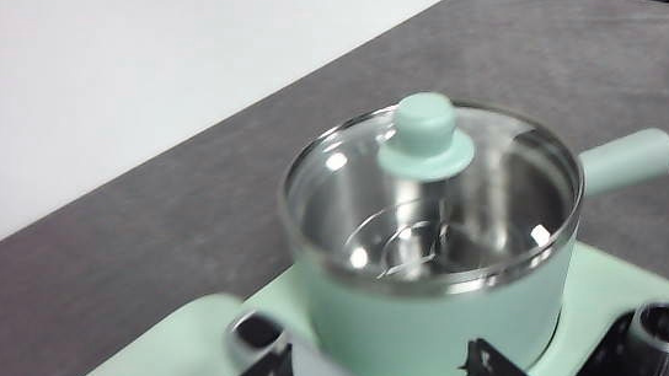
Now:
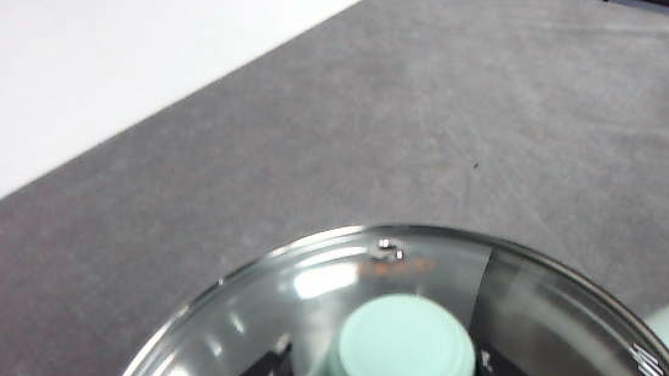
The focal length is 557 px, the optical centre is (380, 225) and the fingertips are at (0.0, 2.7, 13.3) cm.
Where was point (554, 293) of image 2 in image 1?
[529, 138]
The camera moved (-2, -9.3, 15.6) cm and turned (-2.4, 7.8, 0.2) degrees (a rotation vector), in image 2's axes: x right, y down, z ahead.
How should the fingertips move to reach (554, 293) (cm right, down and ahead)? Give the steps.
In image 1: (529, 138)
Lens distortion: small
With the camera's turn undone = (529, 138) rotated by (2.4, -7.8, -0.2) degrees = (451, 116)
Shift in y = 116 - 293 = -177 px
Pixels from centre = 116 - 225 = -109 px
Depth = (focal length * move down - pixels from centre * move ahead) / shift = (557 * (-9.3) - (-109) * 15.6) / (-177) = (-5180.1 - (-1700.4)) / (-177) = -3479.7 / (-177) = 19.7 cm
Right of the camera = (x - centre x) * depth / focal length = (554 - 380) * 19.7 / 557 = 6.2 cm
Down from the camera = (y - centre y) * depth / focal length = (293 - 225) * 19.7 / 557 = 2.4 cm
Offset = (right, down, depth) - fingertips = (6.2, 2.4, 19.7) - (0.0, 2.7, 13.3) = (6.2, -0.3, 6.4) cm
Between the fingers? no
